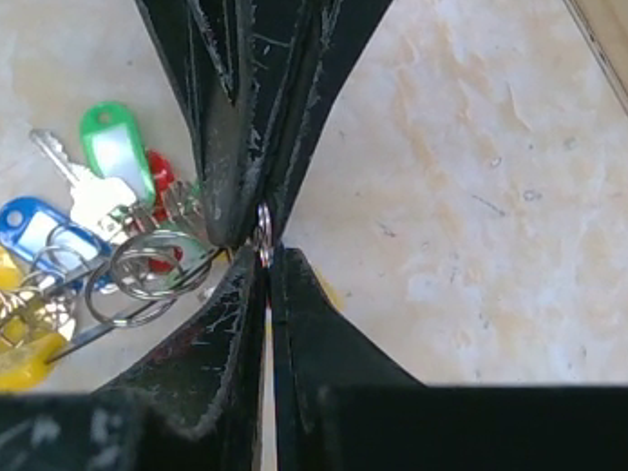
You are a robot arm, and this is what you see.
The camera is separated from the spot at (395, 375) by 8.5 cm.
The distance from the spot at (395, 26) to the spot at (386, 252) is 10.9 cm.
The photo places the spot at (395, 26) at a depth of 33.4 cm.
The spot at (245, 116) has a depth from the camera of 13.7 cm.
The estimated depth of the spot at (312, 230) from the camera is 31.1 cm.
The camera is separated from the spot at (386, 252) by 32.2 cm.
